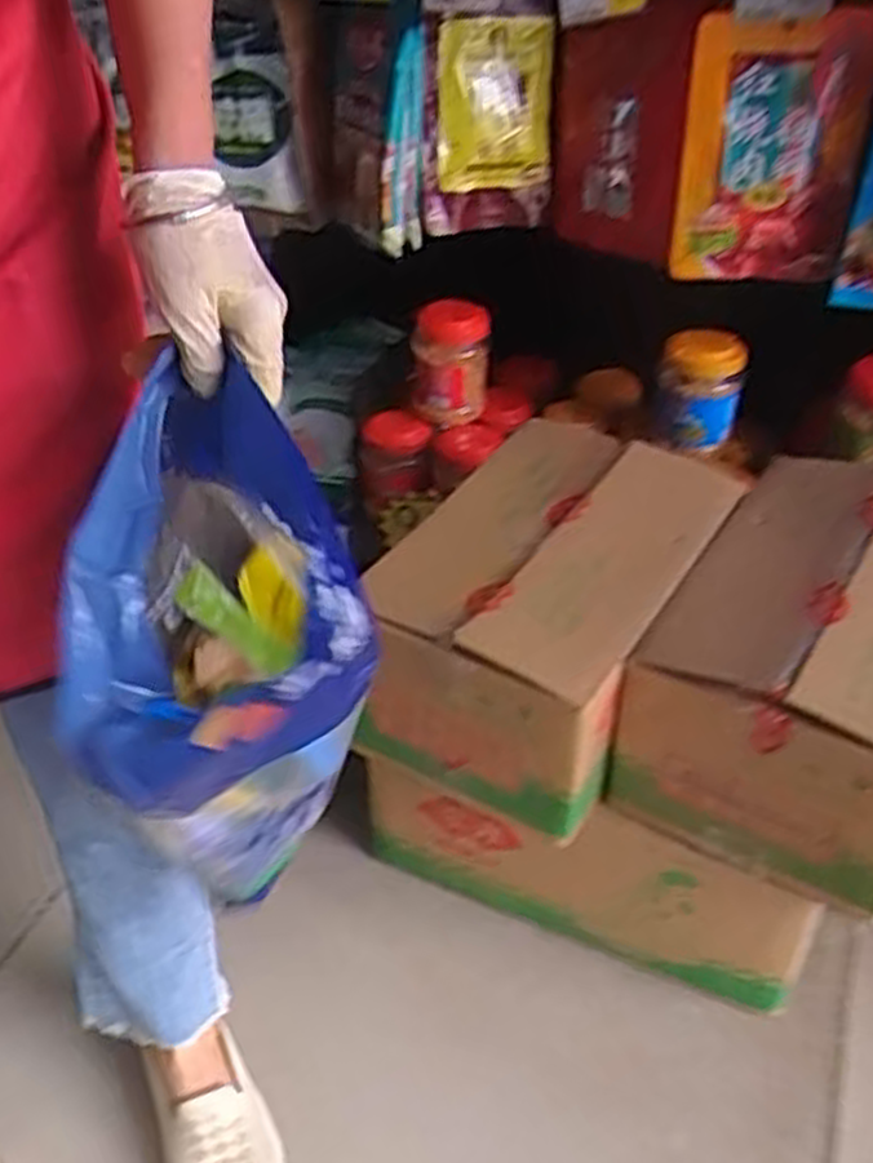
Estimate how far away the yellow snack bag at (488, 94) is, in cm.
110.3
